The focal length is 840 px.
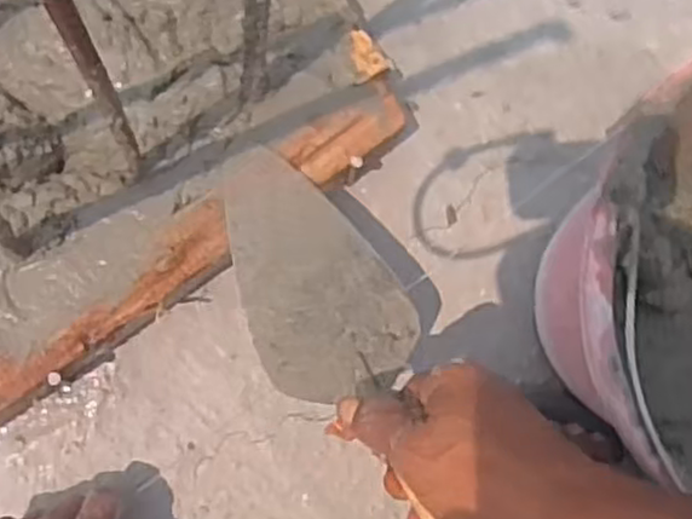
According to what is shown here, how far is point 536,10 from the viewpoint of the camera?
2.003 feet

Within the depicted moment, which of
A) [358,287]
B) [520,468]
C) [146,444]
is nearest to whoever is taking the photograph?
[520,468]

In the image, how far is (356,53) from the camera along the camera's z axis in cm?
53.3

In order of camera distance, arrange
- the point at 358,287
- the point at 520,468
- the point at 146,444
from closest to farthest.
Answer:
the point at 520,468, the point at 358,287, the point at 146,444

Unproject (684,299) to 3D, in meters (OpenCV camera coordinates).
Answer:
(0.207, 0.026, 0.540)

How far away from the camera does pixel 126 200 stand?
49.6 centimetres

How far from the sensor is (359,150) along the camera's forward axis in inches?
20.66

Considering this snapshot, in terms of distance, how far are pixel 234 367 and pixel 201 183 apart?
12.7 cm

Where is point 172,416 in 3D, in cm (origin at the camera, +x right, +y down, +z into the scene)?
(-11.6, 10.5, 54.3)

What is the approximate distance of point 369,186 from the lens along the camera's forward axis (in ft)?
1.902

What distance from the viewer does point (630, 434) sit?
41.3 cm

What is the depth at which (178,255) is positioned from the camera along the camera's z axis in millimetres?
493

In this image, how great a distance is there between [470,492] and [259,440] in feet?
0.800

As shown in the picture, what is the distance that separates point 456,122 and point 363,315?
185 mm

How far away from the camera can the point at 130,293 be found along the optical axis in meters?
0.486

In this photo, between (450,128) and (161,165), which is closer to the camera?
(161,165)

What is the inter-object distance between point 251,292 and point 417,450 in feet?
0.532

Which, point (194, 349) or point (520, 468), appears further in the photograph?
point (194, 349)

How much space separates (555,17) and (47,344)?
409 millimetres

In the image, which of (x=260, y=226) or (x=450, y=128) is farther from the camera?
(x=450, y=128)

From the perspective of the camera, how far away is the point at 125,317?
19.06 inches

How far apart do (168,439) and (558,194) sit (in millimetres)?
306

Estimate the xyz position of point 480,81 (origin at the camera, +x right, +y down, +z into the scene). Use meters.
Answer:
(0.091, -0.122, 0.597)
